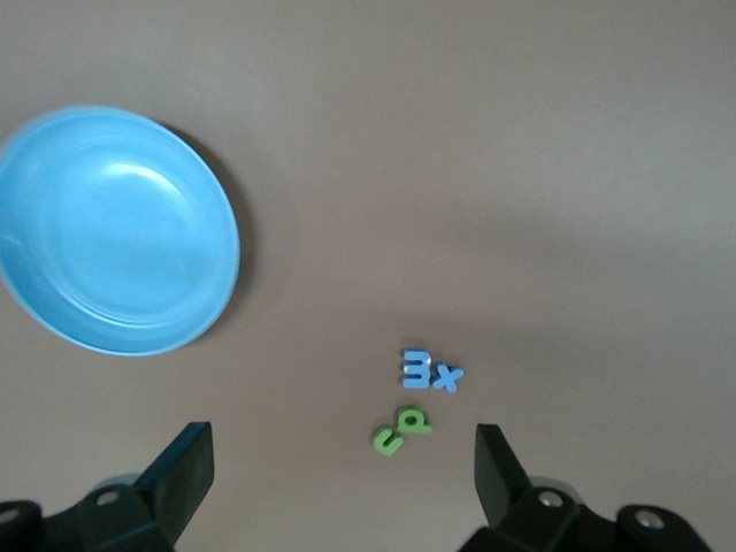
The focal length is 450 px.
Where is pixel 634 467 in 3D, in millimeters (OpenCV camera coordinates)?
(262, 186, 441)

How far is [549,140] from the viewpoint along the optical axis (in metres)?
0.358

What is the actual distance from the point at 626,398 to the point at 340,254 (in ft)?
0.993

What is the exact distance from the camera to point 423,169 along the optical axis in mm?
364

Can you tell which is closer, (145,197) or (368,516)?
(145,197)

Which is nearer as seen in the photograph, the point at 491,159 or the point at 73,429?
the point at 491,159

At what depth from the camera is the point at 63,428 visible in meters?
0.425

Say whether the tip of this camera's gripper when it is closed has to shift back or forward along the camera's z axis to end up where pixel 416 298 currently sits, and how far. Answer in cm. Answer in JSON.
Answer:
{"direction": "forward", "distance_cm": 22.9}

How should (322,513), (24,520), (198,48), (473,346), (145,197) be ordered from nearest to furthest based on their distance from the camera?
(24,520) < (198,48) < (145,197) < (473,346) < (322,513)

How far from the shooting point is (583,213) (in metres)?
0.374

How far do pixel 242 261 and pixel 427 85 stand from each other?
0.209m

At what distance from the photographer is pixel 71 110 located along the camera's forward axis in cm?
32.4

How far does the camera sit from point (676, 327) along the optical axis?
402mm

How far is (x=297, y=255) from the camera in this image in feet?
1.253

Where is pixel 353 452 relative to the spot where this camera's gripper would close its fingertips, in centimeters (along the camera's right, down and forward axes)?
(-0.7, 10.5, 26.9)

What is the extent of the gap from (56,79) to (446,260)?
34.2 cm

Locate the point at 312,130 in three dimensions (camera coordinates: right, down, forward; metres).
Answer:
(-0.047, -0.120, 0.355)

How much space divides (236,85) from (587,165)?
289 mm

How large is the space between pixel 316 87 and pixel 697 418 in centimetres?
46.4

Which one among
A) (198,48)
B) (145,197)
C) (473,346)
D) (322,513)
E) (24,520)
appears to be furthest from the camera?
(322,513)

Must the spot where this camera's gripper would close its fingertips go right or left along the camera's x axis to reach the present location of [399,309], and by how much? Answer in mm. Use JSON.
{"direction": "right", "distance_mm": 35}

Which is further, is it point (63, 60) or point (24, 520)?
point (63, 60)

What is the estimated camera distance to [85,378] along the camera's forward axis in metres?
0.411

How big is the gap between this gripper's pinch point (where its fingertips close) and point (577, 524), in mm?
87

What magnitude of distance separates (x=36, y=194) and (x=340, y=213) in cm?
24.7

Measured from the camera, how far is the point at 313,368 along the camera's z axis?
0.410 meters

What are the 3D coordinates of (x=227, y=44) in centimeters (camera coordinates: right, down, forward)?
(-11.1, -18.1, 33.9)
